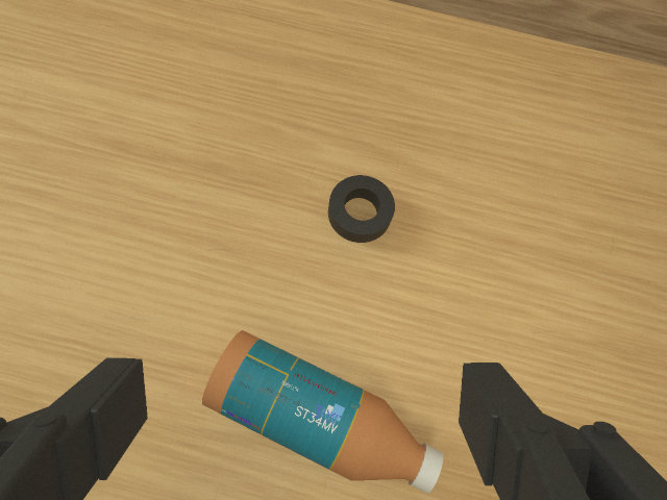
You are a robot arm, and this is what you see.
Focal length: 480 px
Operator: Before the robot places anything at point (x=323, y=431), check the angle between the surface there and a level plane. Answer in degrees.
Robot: 20 deg
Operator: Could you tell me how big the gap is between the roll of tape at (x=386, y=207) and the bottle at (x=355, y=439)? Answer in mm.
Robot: 118 millimetres
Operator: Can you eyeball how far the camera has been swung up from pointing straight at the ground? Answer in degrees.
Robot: 22 deg
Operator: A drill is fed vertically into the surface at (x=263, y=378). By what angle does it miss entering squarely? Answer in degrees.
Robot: 6 deg
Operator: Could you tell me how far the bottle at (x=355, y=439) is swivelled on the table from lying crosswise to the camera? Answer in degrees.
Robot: 25 deg
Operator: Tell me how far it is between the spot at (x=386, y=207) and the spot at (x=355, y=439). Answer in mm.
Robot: 199 millimetres
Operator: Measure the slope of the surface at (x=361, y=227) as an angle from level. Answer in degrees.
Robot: 0 deg
